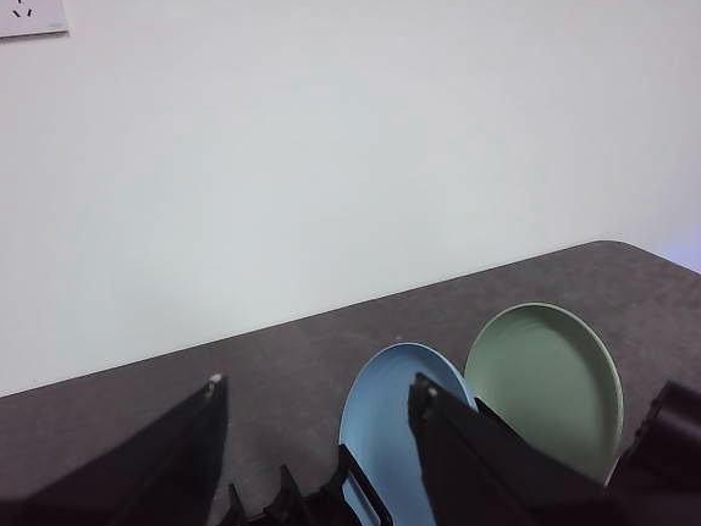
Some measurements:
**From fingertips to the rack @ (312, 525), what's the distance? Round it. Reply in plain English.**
From the end effector fingertips to the rack @ (312, 525) it is 42cm.

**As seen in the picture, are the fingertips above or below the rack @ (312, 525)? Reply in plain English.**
The fingertips appear above the rack @ (312, 525) in the picture.

